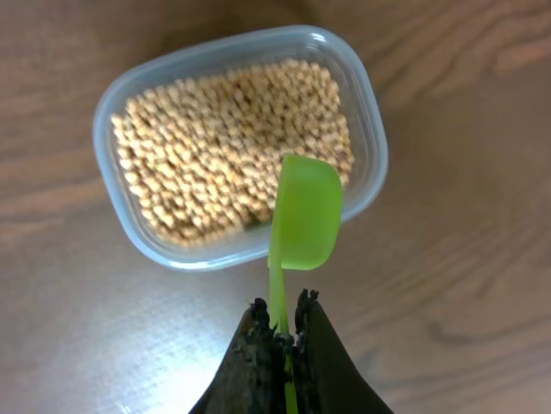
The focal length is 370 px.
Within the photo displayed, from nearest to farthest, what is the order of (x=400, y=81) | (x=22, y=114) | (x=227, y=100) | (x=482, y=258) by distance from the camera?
(x=227, y=100), (x=22, y=114), (x=400, y=81), (x=482, y=258)

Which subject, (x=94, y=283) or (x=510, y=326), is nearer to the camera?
(x=94, y=283)

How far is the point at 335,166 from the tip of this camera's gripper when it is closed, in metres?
0.160

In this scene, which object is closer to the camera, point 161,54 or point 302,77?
point 302,77

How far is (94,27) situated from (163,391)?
0.268m

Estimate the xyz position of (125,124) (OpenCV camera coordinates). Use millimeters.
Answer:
(-81, -44, 200)

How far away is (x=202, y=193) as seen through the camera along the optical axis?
0.224 m

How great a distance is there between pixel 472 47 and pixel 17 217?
377mm

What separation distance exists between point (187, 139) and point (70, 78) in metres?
0.111

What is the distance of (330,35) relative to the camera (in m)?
0.215

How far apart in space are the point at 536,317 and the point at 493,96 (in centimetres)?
20.3

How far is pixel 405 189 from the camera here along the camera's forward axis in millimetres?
307

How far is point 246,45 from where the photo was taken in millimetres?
212

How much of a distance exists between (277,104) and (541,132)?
255 millimetres

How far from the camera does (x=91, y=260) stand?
0.263 meters

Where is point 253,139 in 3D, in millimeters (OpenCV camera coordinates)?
(-14, -41, 229)

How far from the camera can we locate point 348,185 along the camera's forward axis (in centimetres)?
23.2

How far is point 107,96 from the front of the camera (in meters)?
0.194

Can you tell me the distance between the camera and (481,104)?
1.041 feet

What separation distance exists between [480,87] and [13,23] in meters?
0.359

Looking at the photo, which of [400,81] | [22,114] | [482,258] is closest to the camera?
[22,114]

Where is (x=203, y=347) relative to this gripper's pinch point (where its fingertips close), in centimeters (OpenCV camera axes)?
(-5.4, 7.2, 18.7)

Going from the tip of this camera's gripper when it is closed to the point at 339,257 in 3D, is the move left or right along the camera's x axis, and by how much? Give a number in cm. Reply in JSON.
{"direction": "right", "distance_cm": 5.2}

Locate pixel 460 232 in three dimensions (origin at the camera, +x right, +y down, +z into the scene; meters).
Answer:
(0.159, 0.022, 0.318)

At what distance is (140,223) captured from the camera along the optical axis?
203mm

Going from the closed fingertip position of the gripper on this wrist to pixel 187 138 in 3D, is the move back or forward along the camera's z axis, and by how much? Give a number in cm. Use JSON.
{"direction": "forward", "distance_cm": 12.2}

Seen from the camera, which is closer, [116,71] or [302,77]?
[302,77]
